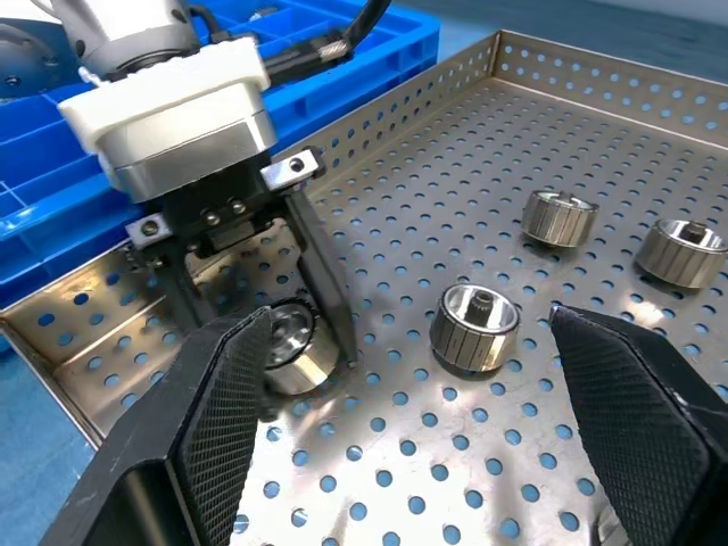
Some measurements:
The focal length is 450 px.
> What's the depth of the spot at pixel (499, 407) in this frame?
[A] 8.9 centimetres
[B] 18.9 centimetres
B
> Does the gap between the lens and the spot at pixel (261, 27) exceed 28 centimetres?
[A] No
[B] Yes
B
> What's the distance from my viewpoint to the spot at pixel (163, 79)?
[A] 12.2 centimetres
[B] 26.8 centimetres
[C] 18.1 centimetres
A
